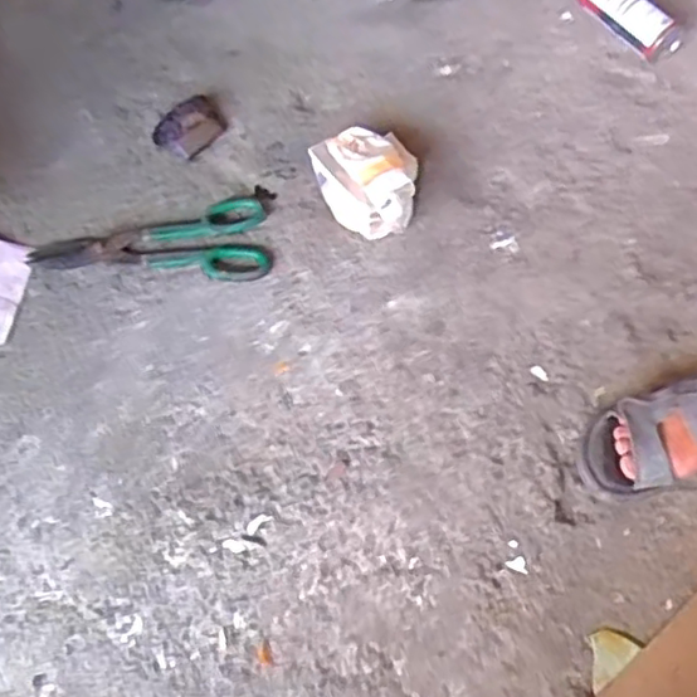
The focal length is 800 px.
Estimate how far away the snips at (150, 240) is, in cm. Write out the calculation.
Edge pixels: (27, 261), (276, 195)
True span: about 32.6 cm
Apparent span = sqrt((276 - 27)^2 + (261 - 195)^2) = 258 px
Distance from the camera = focal length * true span / apparent span = 800 * 32.6 / 258 = 101.1 cm
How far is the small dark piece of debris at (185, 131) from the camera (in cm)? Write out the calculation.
Edge pixels: (159, 147), (214, 99)
True span: about 10.0 cm
Apparent span = sqrt((214 - 159)^2 + (147 - 99)^2) = 73 px
Distance from the camera = focal length * true span / apparent span = 800 * 10.0 / 73 = 109.6 cm
